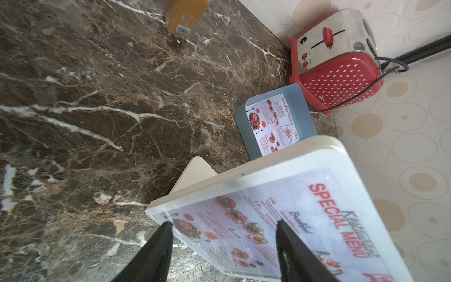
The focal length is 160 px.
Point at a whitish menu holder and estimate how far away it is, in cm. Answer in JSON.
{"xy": [301, 185], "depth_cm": 9.2}
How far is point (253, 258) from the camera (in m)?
0.17
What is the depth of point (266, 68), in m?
0.45
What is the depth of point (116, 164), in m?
0.20
